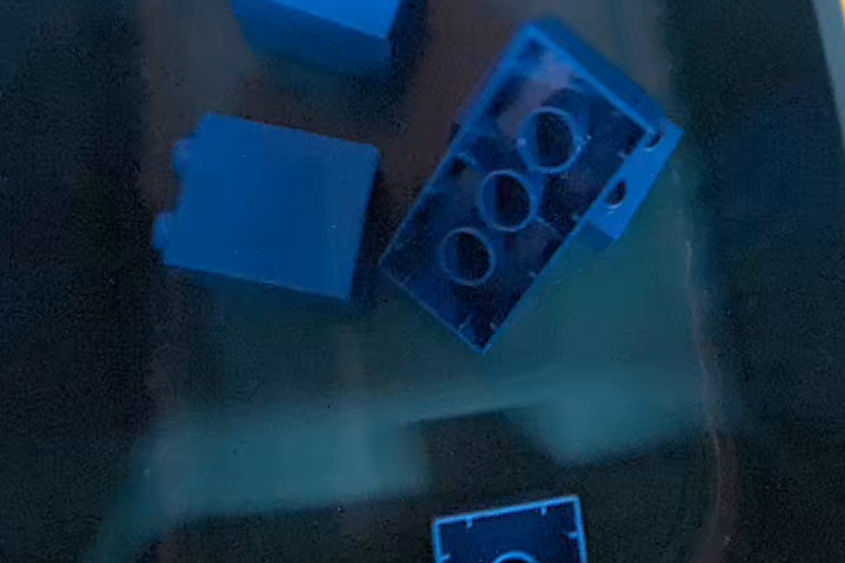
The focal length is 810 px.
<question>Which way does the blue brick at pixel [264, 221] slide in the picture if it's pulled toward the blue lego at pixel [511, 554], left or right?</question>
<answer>right</answer>
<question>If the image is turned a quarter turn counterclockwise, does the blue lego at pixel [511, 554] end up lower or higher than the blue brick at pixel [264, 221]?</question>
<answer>higher</answer>
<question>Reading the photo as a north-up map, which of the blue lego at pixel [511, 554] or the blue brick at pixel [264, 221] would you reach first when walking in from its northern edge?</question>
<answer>the blue brick</answer>
